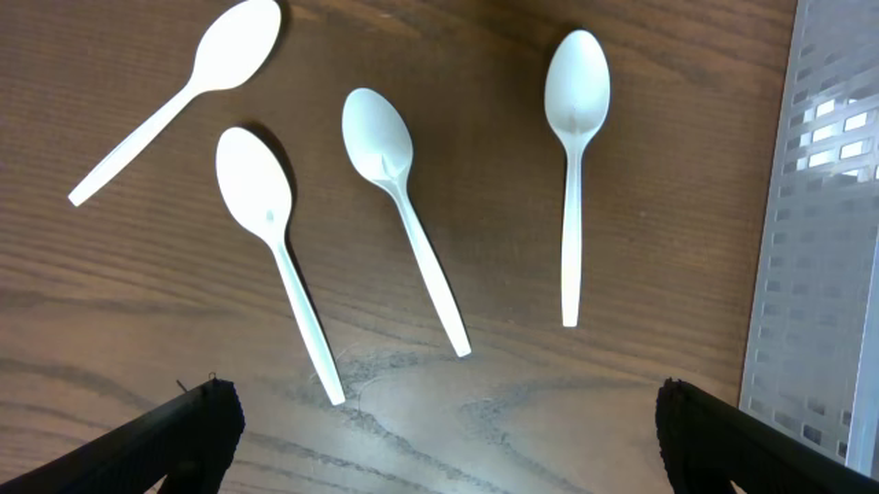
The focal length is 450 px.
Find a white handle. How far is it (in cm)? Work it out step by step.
Pixel: (304, 310)
Edges: (276, 245), (339, 402)
Apparent span = √((339 - 276)² + (402 - 245)²) = 169 px
Actual span ≈ 9.9 cm
Distance = focal length · actual span / apparent span = 450 · 9.9 / 169 = 26.4 cm
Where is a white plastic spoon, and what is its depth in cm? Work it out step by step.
Pixel: (578, 77)
Edges: (577, 30), (577, 319)
Apparent span = 319 - 30 = 289 px
Actual span ≈ 16.5 cm
Distance = focal length · actual span / apparent span = 450 · 16.5 / 289 = 25.7 cm
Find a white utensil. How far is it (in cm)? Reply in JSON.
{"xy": [239, 39], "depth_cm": 25.4}
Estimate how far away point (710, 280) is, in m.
0.265
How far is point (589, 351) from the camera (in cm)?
26.4
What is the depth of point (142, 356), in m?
0.263
